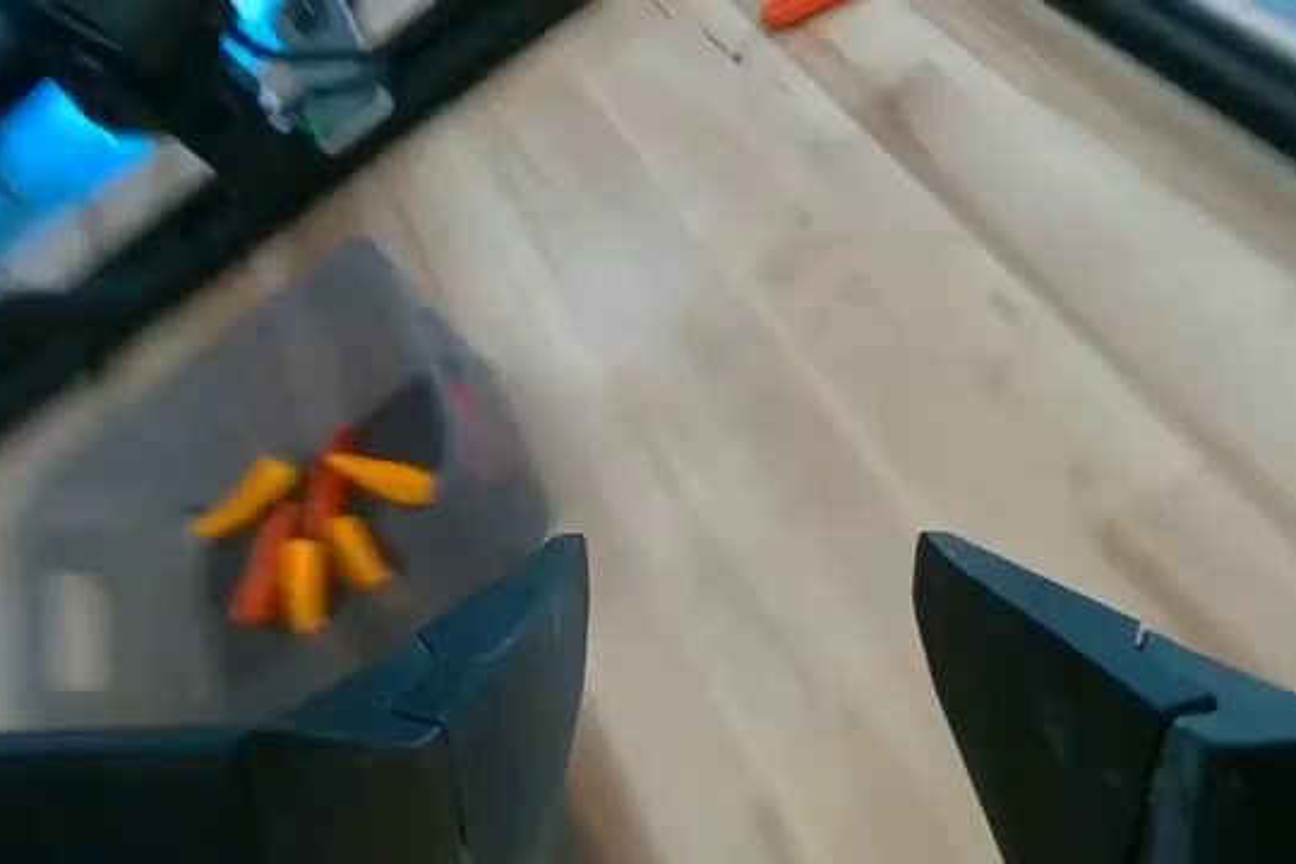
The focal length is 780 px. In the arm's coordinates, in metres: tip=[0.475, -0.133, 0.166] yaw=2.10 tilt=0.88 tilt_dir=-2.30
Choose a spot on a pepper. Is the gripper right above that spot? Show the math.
Pepper: at (272, 478)
Where the gripper would land: (911, 713)
Gap right in the image ≈ -0.277 m
Gap up in the image ≈ 0.113 m
Image right, in the arm's axes = (cos(yaw), sin(yaw)) = (cos(2.10), sin(2.10)) = (-0.505, 0.863)
Image up, in the arm's axes = (-sin(yaw), cos(yaw)) = (-0.863, -0.505)
Move = gap right · image right + gap up · image up = -0.277 · (-0.505, 0.863) + 0.113 · (-0.863, -0.505) = (0.042, -0.296) m
New position = tip + move = (0.475, -0.133) + (0.042, -0.296) = (0.517, -0.429) m
Length of the move = √(0.042² + (-0.296)²) = 0.299 m
Lined up (within 0.02 m)? 0.299 ≥ 0.02, so no
